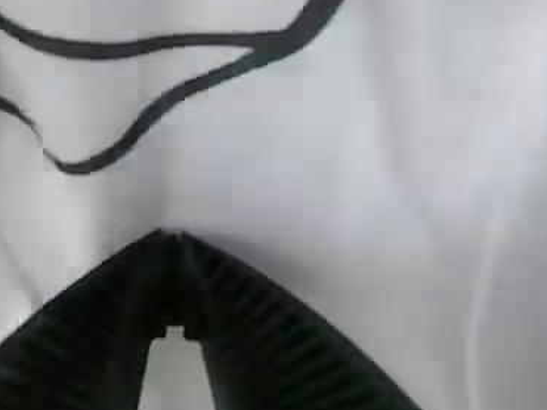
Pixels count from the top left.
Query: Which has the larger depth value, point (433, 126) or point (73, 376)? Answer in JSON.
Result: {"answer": "point (433, 126)"}
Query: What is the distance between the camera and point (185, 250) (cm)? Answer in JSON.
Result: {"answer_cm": 12.0}
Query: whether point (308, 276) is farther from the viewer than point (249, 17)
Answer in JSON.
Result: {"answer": true}
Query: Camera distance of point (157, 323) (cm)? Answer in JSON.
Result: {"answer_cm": 11.9}
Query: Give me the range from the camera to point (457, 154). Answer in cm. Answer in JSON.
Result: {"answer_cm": 11.7}
